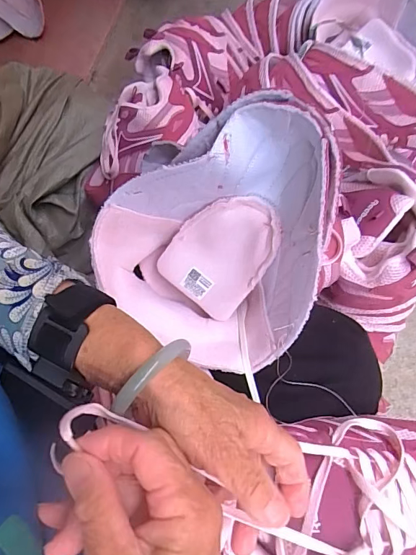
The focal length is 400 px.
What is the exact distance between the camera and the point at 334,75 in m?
0.51

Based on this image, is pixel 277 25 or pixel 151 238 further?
pixel 277 25

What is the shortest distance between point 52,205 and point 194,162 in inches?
21.85

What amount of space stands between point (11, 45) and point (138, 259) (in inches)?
49.46

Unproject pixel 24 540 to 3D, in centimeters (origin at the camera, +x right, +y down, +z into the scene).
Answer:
(-10.2, 14.7, 22.2)

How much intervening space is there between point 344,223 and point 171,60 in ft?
1.36

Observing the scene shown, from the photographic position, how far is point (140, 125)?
1.879ft

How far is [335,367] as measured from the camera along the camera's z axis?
357mm

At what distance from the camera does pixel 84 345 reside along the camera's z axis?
0.25 metres

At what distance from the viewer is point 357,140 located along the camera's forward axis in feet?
1.78

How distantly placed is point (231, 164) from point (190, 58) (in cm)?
46.9

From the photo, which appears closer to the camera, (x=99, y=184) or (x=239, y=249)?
(x=239, y=249)

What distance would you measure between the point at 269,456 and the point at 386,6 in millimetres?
659

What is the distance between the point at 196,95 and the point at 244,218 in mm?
439

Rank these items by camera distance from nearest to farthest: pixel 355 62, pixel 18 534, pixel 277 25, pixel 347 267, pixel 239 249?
pixel 18 534
pixel 239 249
pixel 347 267
pixel 355 62
pixel 277 25

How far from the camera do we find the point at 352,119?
521mm

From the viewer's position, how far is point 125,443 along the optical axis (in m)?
0.20

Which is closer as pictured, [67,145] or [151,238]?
[151,238]

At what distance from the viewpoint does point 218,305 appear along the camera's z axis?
1.235 ft

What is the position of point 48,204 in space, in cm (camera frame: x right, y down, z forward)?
(-29.3, -13.4, 73.3)

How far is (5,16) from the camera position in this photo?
1.21 metres

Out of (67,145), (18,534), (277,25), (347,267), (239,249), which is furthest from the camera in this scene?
(67,145)

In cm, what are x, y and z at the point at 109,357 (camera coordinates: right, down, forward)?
(-6.0, 4.9, 24.4)
